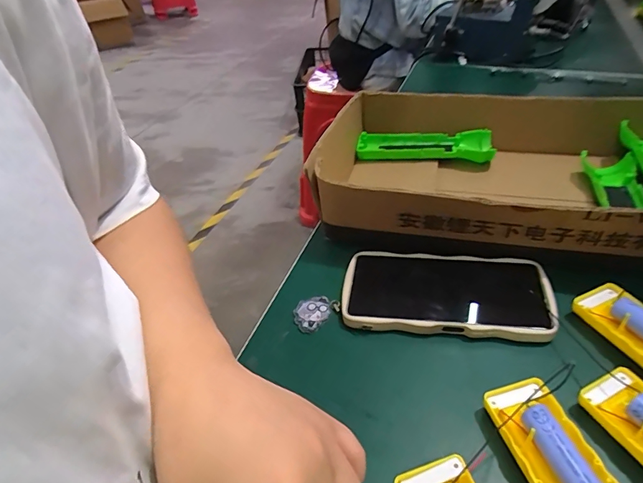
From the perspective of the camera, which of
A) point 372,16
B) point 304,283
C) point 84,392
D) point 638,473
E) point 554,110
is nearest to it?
point 84,392

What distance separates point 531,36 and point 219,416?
2.585 ft

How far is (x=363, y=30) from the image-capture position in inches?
46.93

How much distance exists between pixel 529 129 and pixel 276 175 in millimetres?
1540

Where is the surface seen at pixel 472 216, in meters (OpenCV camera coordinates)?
(0.127, -0.021, 0.346)

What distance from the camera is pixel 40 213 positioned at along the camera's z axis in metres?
0.163

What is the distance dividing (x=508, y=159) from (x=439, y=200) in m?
0.220

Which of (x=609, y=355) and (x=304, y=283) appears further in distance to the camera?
(x=304, y=283)

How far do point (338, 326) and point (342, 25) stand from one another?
3.666ft

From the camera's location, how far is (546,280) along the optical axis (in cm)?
33.5

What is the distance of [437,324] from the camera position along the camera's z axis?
12.60 inches

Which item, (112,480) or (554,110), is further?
(554,110)

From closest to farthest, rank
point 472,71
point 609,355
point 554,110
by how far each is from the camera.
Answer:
1. point 609,355
2. point 554,110
3. point 472,71

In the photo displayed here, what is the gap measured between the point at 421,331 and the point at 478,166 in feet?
0.855

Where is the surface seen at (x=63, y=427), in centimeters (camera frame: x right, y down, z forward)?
(-8.9, 6.5, 15.6)

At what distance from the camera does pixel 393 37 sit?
1158 millimetres

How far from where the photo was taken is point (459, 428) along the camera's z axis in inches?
10.72

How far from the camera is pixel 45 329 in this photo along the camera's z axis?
0.154 metres

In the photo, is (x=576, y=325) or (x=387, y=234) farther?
(x=387, y=234)

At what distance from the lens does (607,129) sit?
44.4 centimetres

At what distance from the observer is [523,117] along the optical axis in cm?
48.2

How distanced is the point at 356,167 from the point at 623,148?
29.9 centimetres

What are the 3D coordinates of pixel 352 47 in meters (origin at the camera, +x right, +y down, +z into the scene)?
(0.098, -0.592, 1.286)
